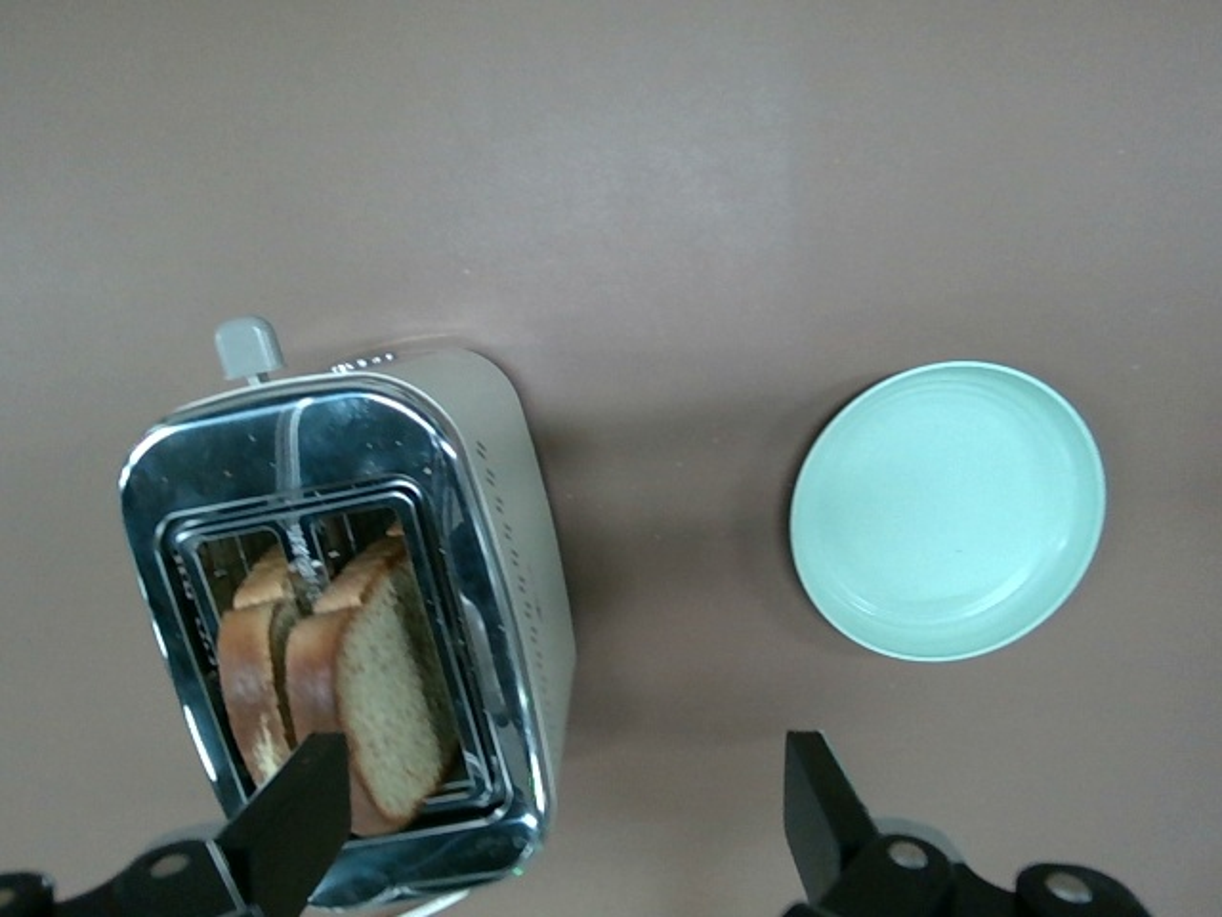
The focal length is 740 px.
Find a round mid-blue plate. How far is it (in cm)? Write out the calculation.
Pixel: (951, 491)
Edges: (791, 511), (1104, 511)
Size in the image = 1104 - 791 = 313 px
Physical size ≈ 20.1 cm
Depth = focal length × physical size / size in the image = 740 × 20.1 / 313 = 47.5 cm
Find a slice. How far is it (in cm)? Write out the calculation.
Pixel: (363, 663)
Edges: (334, 581), (405, 823)
Size in the image = √((405 - 334)² + (823 - 581)²) = 252 px
Physical size ≈ 10.4 cm
Depth = focal length × physical size / size in the image = 740 × 10.4 / 252 = 30.5 cm
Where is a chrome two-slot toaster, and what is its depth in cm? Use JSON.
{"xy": [409, 444], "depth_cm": 29.5}
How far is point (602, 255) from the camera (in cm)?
45.5
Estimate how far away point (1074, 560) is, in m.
0.480
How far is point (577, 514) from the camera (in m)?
0.493
